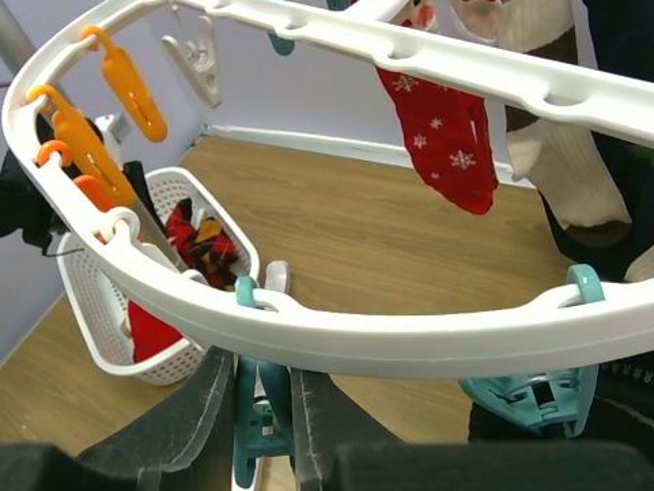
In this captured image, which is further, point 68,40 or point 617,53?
point 617,53

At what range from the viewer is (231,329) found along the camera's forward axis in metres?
0.11

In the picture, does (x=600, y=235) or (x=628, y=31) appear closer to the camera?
(x=628, y=31)

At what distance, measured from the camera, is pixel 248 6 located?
0.797 ft

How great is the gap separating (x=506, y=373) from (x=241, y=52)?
0.86 meters

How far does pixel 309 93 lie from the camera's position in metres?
0.87

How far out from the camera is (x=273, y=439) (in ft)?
0.41

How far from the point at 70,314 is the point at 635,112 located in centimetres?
84.7

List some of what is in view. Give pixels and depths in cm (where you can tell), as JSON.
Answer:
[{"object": "teal clip", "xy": [264, 420], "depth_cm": 12.6}, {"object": "red snowflake sock", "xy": [439, 128]}]

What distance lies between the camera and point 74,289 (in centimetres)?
72.2

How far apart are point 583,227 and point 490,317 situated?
0.52m

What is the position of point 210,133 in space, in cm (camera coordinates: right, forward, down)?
(-23.6, 107.4, -22.3)

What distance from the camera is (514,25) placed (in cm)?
40.9

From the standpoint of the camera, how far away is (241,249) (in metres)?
0.72

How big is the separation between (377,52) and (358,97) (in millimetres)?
663

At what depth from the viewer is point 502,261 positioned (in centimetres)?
66.1

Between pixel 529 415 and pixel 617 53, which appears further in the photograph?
pixel 617 53

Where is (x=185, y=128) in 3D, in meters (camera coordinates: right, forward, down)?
(-0.283, 1.063, -0.233)
